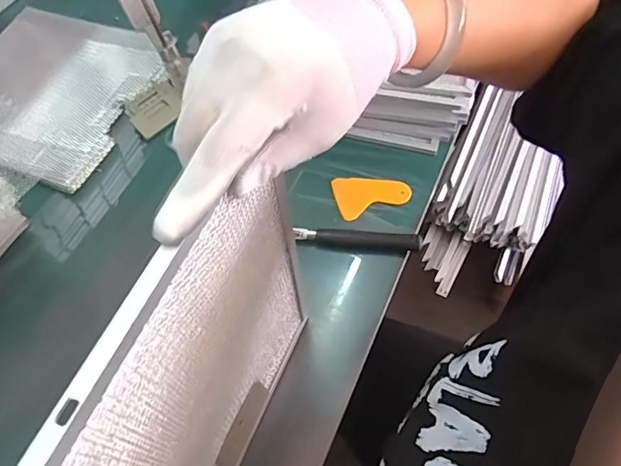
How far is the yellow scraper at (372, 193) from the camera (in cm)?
66.4
